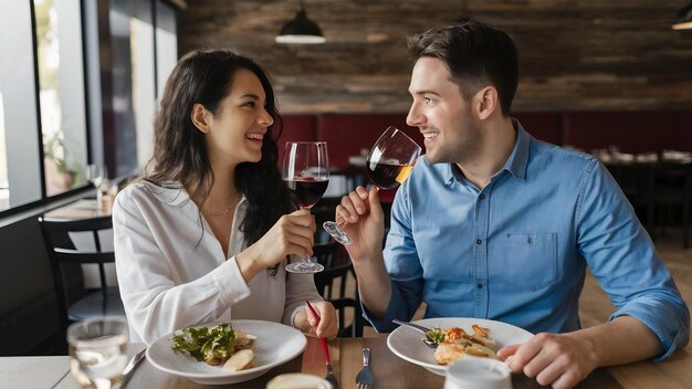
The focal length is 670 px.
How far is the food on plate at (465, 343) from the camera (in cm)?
122.9
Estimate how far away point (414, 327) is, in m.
1.324
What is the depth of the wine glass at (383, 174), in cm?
152.3
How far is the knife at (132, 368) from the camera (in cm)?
122.4
